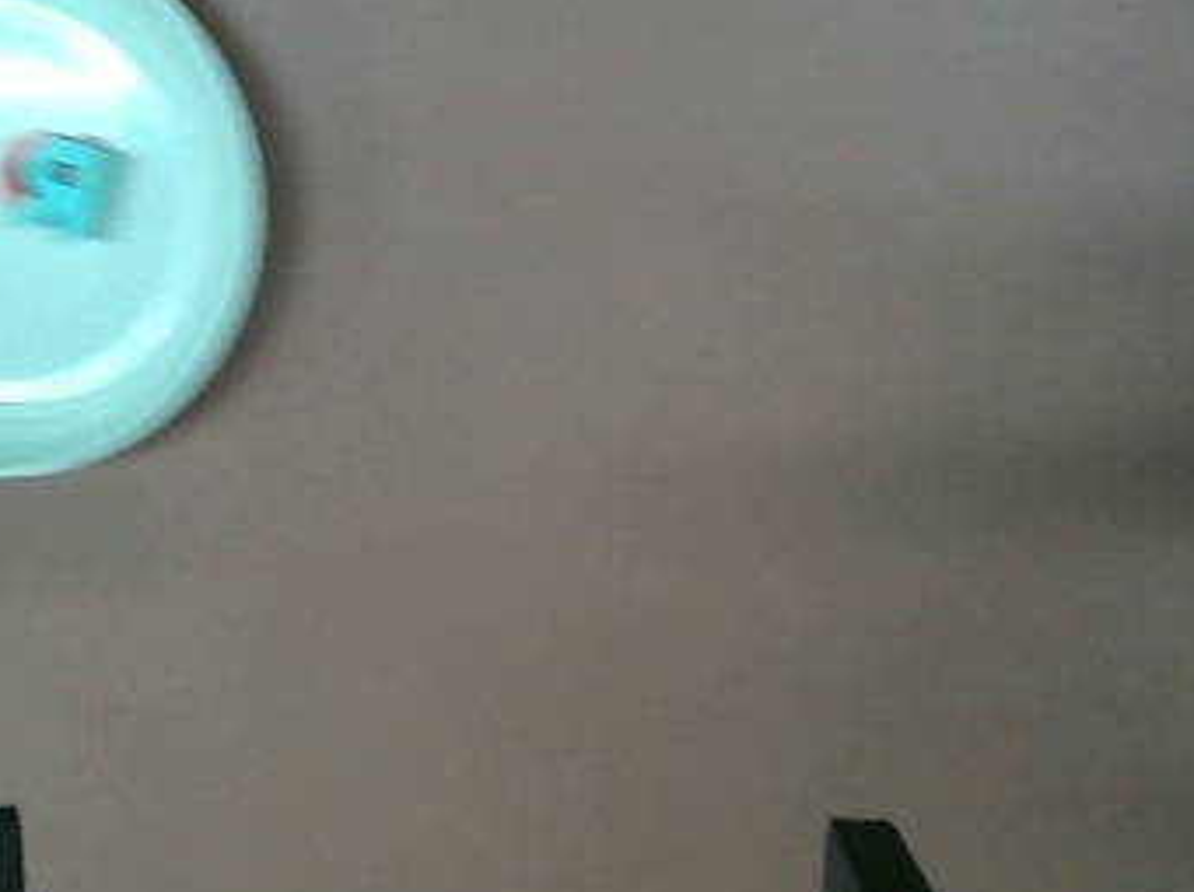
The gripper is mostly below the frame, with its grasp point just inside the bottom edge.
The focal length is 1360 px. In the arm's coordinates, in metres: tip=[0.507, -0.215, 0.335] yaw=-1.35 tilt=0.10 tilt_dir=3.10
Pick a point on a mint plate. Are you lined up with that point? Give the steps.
Mint plate: at (173, 92)
Where the gripper would land: (506, 374)
Error right in the image ≈ -0.113 m
Error up in the image ≈ 0.104 m
Image right, in the arm's axes = (cos(yaw), sin(yaw)) = (cos(-1.35), sin(-1.35)) = (0.219, -0.976)
Image up, in the arm's axes = (-sin(yaw), cos(yaw)) = (0.976, 0.219)
Move = error right * image right + error up * image up = -0.113 * (0.219, -0.976) + 0.104 * (0.976, 0.219) = (0.077, 0.133) m
Target = tip + move = (0.507, -0.215) + (0.077, 0.133) = (0.584, -0.082) m
Distance to move = sqrt(0.077^2 + 0.133^2) = 0.154 m
Lined up (within 0.02 m)? 0.154 >= 0.02, so no
